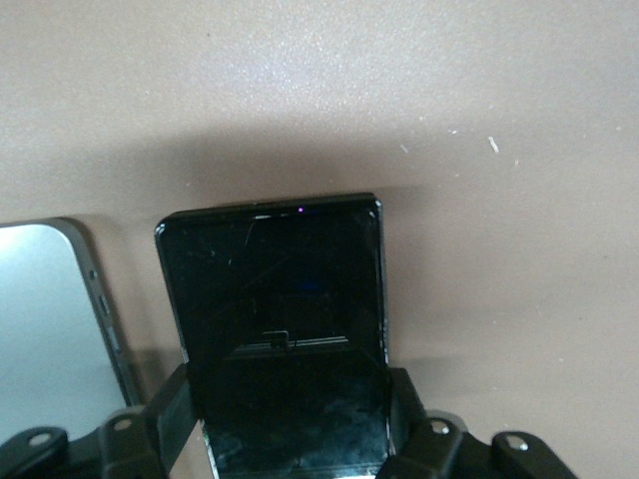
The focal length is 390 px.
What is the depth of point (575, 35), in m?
0.118
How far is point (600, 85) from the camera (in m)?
0.122
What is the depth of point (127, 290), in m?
0.143
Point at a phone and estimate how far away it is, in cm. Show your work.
Position in the image: (276, 283)
Opposite edges: (183, 344), (387, 334)
Apparent size = √((387 - 183)² + (344 - 334)²) = 204 px
Actual size ≈ 7.0 cm
Depth = focal length × actual size / apparent size = 390 × 7.0 / 204 = 13.4 cm
